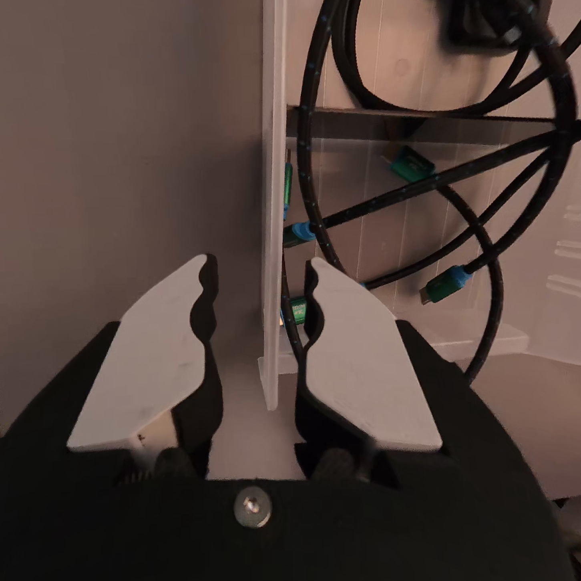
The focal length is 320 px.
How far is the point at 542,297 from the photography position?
0.838 ft

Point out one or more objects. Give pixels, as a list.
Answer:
- clear plastic bin (273, 147)

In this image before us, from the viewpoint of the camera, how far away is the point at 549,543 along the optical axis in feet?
0.177

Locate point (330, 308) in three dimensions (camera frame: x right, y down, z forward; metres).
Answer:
(0.011, 0.005, 0.098)

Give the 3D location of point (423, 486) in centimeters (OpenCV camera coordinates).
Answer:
(2.2, 3.4, 5.9)

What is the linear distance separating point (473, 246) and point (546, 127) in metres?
0.092

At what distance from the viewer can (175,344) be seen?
0.083 meters

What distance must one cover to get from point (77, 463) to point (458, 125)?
0.236 m

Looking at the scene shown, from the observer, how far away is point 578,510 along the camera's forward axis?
0.624 meters

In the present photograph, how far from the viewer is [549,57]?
125mm

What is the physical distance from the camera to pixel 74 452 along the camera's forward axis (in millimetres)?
59

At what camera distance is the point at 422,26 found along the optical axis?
21.4 centimetres

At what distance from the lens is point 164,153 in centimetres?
19.7

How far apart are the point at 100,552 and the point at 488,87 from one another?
0.312m

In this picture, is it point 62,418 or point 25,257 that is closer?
point 62,418

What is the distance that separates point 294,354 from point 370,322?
0.362 feet

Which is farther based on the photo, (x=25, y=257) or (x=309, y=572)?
(x=25, y=257)
